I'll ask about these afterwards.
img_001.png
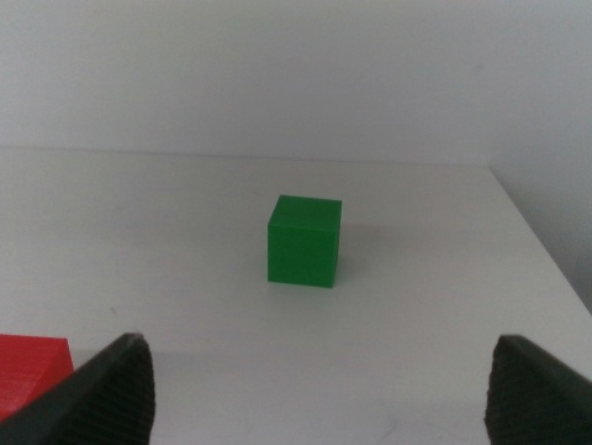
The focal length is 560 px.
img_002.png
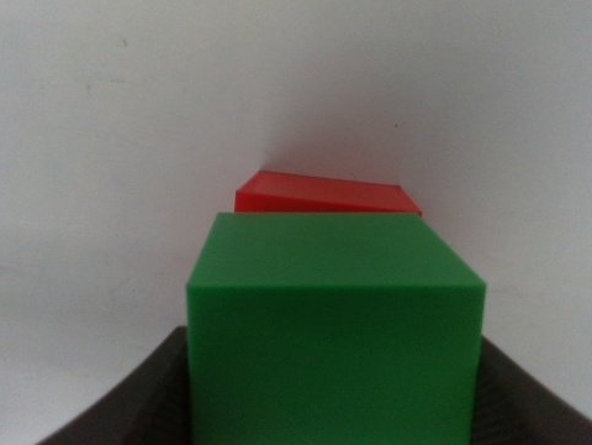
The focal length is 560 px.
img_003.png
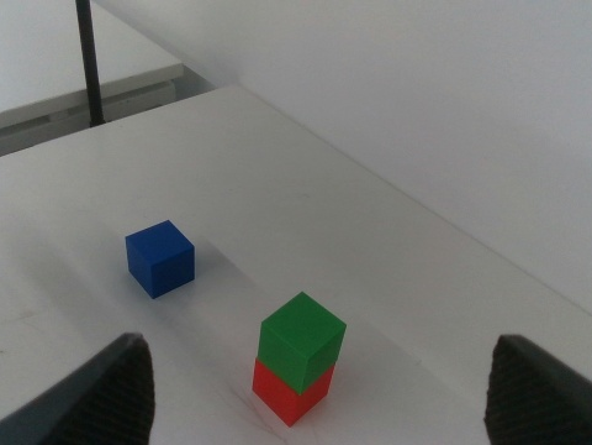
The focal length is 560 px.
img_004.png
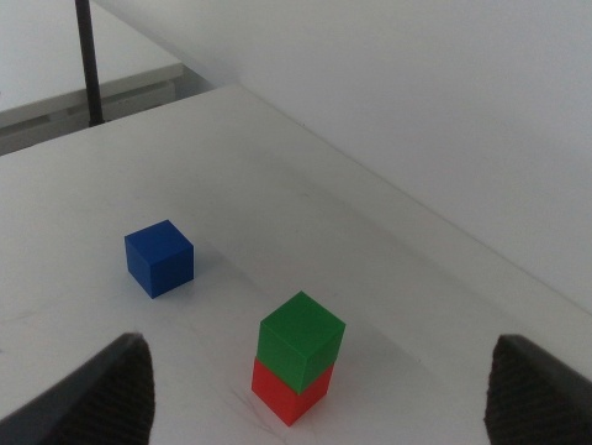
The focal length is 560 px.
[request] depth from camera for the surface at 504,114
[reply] The surface at 504,114 lies at roughly 24.5 inches from the camera.
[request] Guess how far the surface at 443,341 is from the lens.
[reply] From where the picture was taken, the surface at 443,341 is about 23.3 inches away.
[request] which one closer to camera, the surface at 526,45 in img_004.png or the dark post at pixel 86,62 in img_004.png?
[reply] The surface at 526,45 in img_004.png and the dark post at pixel 86,62 in img_004.png differ in depth, and the closer of them is the surface at 526,45 in img_004.png.
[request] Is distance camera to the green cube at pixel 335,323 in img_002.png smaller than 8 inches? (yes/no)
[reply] Yes.
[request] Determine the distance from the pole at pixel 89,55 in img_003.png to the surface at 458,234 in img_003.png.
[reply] Going straight from the pole at pixel 89,55 in img_003.png to the surface at 458,234 in img_003.png covers 22.0 inches.
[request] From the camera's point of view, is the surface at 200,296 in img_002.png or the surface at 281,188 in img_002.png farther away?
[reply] In terms of distance to the camera, between the surface at 281,188 in img_002.png and the surface at 200,296 in img_002.png the larger belongs to the surface at 281,188 in img_002.png.
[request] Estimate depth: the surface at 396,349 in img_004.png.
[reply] The camera is separated from the surface at 396,349 in img_004.png by 22.7 inches.
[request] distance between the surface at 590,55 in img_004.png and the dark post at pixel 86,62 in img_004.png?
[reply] The actual distance between the surface at 590,55 in img_004.png and the dark post at pixel 86,62 in img_004.png is close to 24.8 inches.
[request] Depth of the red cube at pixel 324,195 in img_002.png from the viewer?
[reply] Relative to the camera, the red cube at pixel 324,195 in img_002.png sits at a depth of 6.5 inches.
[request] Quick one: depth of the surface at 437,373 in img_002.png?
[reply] The distance between the lens and the surface at 437,373 in img_002.png is 3.9 inches.
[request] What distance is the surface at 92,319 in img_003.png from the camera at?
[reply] The image puts the surface at 92,319 in img_003.png at a depth of 21.9 inches.
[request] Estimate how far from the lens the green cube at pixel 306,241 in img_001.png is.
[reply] The distance from the camera to the green cube at pixel 306,241 in img_001.png comes out to 16.2 inches.
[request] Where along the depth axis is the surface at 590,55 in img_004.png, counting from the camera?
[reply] From the look of it, the surface at 590,55 in img_004.png is 21.3 inches from the camera.
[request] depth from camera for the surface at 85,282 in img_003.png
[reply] The distance between the lens and the surface at 85,282 in img_003.png is 23.2 inches.
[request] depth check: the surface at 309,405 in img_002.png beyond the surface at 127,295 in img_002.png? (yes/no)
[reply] No.
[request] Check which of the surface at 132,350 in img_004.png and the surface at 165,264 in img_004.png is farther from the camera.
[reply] Comparing the surface at 132,350 in img_004.png with the surface at 165,264 in img_004.png, the object at greater depth is the surface at 165,264 in img_004.png.
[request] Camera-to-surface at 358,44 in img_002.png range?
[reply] From the look of it, the surface at 358,44 in img_002.png is 7.2 inches from the camera.
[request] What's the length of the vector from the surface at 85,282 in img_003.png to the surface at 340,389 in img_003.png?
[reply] The 3D distance between the surface at 85,282 in img_003.png and the surface at 340,389 in img_003.png comes to 11.2 inches.
